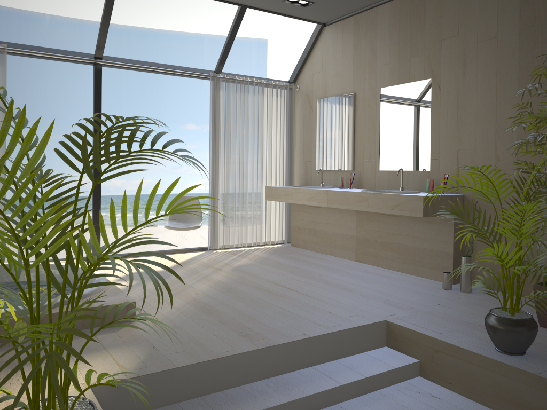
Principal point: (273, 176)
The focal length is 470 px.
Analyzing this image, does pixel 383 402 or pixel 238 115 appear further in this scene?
pixel 238 115

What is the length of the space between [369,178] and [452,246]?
50.6 inches

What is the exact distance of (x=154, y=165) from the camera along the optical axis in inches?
605

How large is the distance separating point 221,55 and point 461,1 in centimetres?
264

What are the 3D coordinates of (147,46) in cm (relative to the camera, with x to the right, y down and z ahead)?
(-405, -420, 1523)

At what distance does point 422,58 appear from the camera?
4513 millimetres

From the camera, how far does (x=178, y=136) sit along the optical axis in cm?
1559

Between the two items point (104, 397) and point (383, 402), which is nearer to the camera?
point (104, 397)

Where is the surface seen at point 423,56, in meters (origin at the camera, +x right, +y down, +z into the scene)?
(1.43, -1.14, 4.50)

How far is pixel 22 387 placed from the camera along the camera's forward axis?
102 centimetres

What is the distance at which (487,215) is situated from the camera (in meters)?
3.94

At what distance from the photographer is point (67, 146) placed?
150cm

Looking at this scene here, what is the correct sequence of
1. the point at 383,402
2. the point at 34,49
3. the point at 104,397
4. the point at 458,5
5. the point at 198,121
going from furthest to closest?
the point at 198,121, the point at 34,49, the point at 458,5, the point at 383,402, the point at 104,397

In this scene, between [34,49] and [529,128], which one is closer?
[529,128]

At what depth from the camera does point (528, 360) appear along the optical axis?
7.98 ft

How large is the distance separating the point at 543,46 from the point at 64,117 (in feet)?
44.5

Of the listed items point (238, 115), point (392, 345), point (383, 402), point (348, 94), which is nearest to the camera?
point (383, 402)

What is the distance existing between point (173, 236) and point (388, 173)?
11.8 m

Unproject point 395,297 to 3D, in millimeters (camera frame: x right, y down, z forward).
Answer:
(941, 929, 3645)

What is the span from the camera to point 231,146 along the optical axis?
571cm

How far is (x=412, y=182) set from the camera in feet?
15.1

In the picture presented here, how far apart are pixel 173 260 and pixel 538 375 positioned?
194 cm

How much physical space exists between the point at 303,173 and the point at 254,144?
0.75 meters
